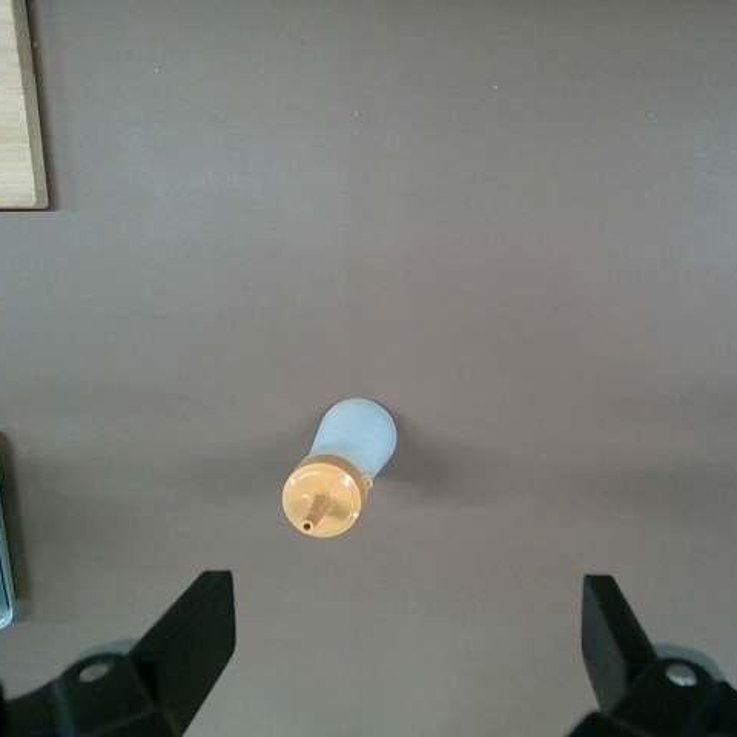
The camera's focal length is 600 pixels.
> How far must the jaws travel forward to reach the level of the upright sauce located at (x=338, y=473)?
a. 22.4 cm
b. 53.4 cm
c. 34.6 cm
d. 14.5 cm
a
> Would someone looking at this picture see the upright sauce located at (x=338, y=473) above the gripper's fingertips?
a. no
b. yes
b
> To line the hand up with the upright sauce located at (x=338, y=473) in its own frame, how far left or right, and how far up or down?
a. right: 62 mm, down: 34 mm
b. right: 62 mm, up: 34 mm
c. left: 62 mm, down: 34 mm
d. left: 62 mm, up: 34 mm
c
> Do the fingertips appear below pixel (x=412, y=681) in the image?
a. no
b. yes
a
